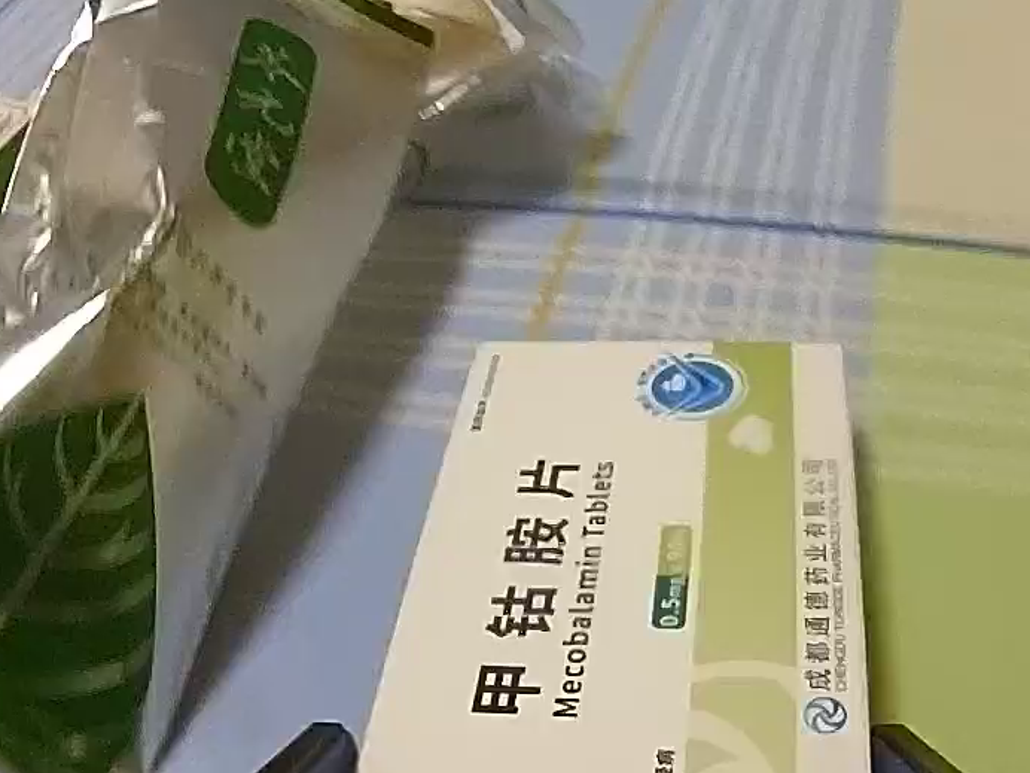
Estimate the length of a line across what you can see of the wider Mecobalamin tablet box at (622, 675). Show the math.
Real size ≈ 6.1 cm
Endpoints: (385, 669), (864, 683)
Apparent size = √((864 - 385)² + (683 - 669)²) = 479 px
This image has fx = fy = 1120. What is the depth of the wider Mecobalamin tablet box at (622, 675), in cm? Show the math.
Distance from the camera = focal length × real size / apparent size = 1120 × 6.1 / 479 = 14.3 cm
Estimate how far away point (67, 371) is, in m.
0.16
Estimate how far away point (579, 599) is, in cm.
14.7
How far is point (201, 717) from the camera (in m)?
0.19
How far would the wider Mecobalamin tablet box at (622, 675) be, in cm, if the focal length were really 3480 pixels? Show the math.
Distance from the camera = focal length × real size / apparent size = 3480 × 6.1 / 479 = 44.3 cm
